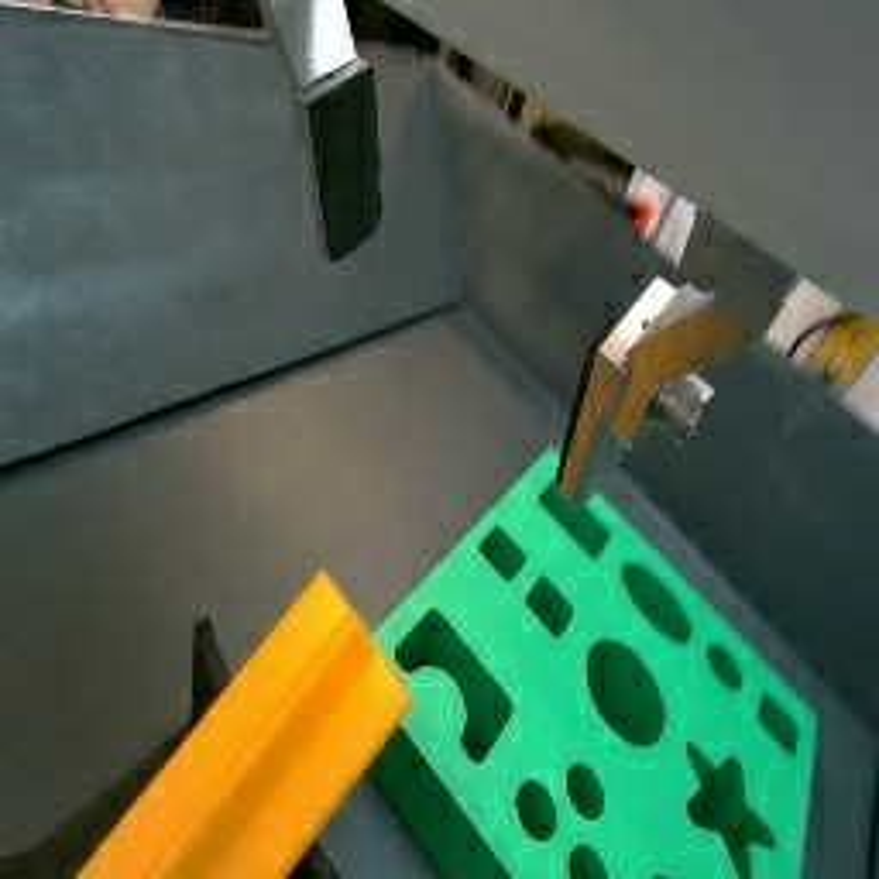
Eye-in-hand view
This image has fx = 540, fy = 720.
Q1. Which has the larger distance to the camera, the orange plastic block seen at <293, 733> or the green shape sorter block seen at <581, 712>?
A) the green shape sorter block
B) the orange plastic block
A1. A) the green shape sorter block

